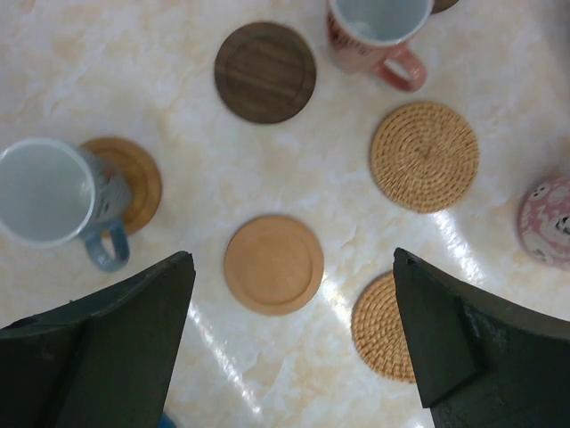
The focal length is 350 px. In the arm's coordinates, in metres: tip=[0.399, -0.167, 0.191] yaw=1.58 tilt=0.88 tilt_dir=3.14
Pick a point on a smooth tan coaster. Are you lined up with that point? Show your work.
Smooth tan coaster: at (273, 264)
Going straight down, the gripper lands at: (290, 238)
Gap right in the picture ~ -0.015 m
Gap up in the picture ~ -0.023 m
Picture right, in the arm's axes = (cos(yaw), sin(yaw)) = (cos(1.58), sin(1.58)) = (-0.009, 1.000)
Picture up, in the arm's axes = (-sin(yaw), cos(yaw)) = (-1.000, -0.009)
Move = gap right * picture right + gap up * picture up = -0.015 * (-0.009, 1.000) + (-0.023) * (-1.000, -0.009) = (0.023, -0.015) m
New position = tip + move = (0.399, -0.167) + (0.023, -0.015) = (0.422, -0.182) m
Distance to move = sqrt(0.023**2 + (-0.015)**2) = 0.027 m
Lined up (within 0.02 m)? 0.027 >= 0.02, so no
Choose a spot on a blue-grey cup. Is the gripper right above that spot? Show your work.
Blue-grey cup: at (49, 191)
Going straight down, the gripper lands at: (290, 238)
Gap right in the picture ~ -0.193 m
Gap up in the picture ~ 0.040 m
Picture right, in the arm's axes = (cos(yaw), sin(yaw)) = (cos(1.58), sin(1.58)) = (-0.009, 1.000)
Picture up, in the arm's axes = (-sin(yaw), cos(yaw)) = (-1.000, -0.009)
Move = gap right * picture right + gap up * picture up = -0.193 * (-0.009, 1.000) + 0.040 * (-1.000, -0.009) = (-0.038, -0.193) m
New position = tip + move = (0.399, -0.167) + (-0.038, -0.193) = (0.361, -0.360) m
Distance to move = sqrt((-0.038)**2 + (-0.193)**2) = 0.197 m
Lined up (within 0.02 m)? 0.197 >= 0.02, so no
